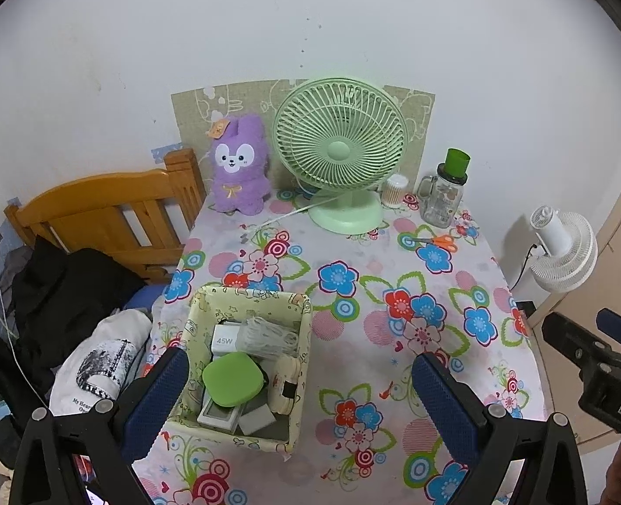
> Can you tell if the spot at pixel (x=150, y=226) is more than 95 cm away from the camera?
No.
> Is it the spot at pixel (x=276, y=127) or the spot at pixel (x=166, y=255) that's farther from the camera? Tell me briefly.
the spot at pixel (x=166, y=255)
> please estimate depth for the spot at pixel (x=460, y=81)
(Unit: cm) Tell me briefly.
I'd estimate 46.2 cm.
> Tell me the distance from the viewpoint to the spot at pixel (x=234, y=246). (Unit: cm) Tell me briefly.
Looks like 54.6 cm.
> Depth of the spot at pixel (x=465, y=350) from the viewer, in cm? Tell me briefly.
38.6 cm or so.
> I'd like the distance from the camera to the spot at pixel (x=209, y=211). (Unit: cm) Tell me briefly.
62.8 cm.
